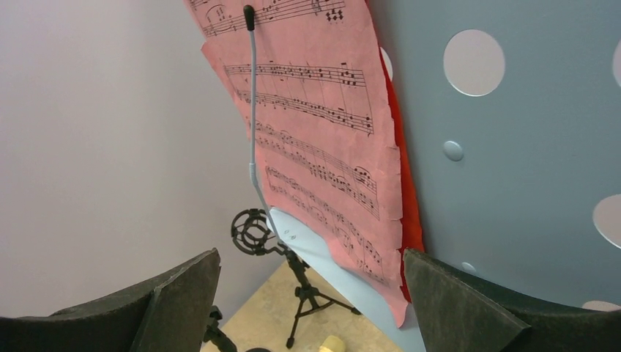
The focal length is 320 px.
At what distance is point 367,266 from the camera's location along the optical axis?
0.640 ft

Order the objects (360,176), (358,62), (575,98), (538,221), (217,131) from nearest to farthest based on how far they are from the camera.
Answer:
(575,98) → (538,221) → (358,62) → (360,176) → (217,131)

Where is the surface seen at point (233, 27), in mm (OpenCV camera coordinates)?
(-54, -101, 209)

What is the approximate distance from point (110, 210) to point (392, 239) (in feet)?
1.860

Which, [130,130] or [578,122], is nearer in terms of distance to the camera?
[578,122]

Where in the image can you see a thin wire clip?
(253, 110)

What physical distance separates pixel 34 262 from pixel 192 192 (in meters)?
0.270

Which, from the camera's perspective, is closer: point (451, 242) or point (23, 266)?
point (451, 242)

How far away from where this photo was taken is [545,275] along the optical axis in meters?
0.111

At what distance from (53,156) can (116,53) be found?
0.190 m

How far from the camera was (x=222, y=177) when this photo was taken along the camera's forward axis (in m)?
0.707

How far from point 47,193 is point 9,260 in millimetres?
110

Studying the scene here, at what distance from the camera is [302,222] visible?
30.7 cm

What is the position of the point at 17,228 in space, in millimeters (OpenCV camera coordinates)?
(-448, 73, 472)

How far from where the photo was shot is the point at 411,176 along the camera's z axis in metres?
0.140

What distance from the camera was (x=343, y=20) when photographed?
12.3 centimetres

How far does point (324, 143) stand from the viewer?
0.625ft

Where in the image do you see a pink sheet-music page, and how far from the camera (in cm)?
(315, 147), 20.3 cm

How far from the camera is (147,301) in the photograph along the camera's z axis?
0.271ft

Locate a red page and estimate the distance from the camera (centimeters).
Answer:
(411, 220), 15.1 centimeters
